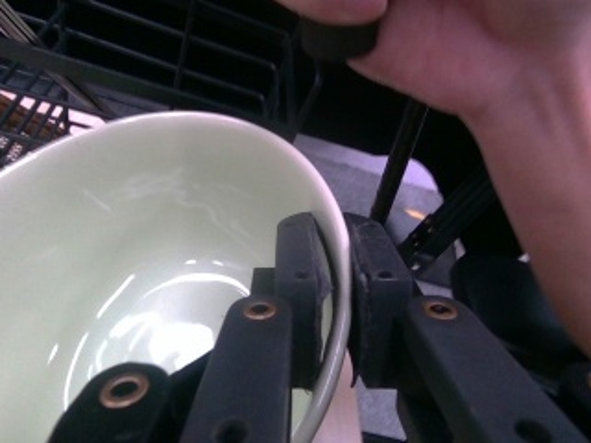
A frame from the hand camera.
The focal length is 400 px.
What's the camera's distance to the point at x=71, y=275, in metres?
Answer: 0.144 metres
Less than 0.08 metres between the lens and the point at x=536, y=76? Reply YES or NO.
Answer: NO
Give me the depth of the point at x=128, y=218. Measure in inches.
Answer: 5.8 inches
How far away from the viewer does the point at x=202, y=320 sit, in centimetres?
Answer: 16.5 centimetres
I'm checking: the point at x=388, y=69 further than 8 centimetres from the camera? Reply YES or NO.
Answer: YES
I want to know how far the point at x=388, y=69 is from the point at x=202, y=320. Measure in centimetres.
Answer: 12.0 centimetres
